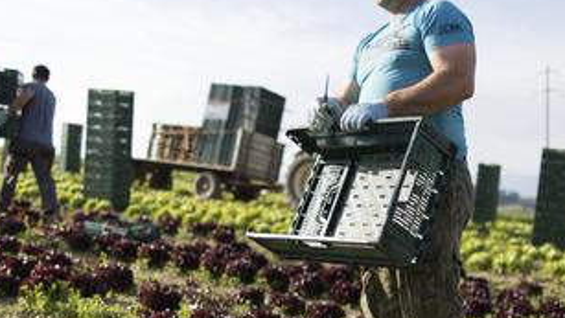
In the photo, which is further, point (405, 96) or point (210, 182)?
point (210, 182)

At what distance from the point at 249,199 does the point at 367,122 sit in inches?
692

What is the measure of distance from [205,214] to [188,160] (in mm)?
5435

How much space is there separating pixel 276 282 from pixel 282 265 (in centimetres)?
111

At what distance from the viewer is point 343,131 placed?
142 inches

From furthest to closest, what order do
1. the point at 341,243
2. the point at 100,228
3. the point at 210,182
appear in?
the point at 210,182
the point at 100,228
the point at 341,243

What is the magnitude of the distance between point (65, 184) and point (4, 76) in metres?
6.61

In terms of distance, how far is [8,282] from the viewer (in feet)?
25.5

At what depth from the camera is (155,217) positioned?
51.8 feet

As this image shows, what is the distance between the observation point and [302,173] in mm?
18021

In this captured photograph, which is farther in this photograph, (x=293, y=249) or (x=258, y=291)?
(x=258, y=291)

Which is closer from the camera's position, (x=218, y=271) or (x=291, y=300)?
(x=291, y=300)

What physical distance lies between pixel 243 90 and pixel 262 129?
1.11 m

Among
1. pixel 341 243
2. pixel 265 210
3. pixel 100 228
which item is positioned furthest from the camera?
pixel 265 210

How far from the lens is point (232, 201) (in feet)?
63.8

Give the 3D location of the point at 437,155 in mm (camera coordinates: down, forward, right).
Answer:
(-16, 3426, 689)

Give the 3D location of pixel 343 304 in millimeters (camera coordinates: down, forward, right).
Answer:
(1567, 8427, 661)

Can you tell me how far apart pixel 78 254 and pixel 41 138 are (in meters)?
1.83

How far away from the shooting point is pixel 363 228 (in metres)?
3.36

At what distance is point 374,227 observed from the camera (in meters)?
3.30

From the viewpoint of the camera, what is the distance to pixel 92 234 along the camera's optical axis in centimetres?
1129

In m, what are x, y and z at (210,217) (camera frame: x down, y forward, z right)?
(1.17, 15.86, -1.41)

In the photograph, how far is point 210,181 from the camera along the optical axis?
20437 millimetres
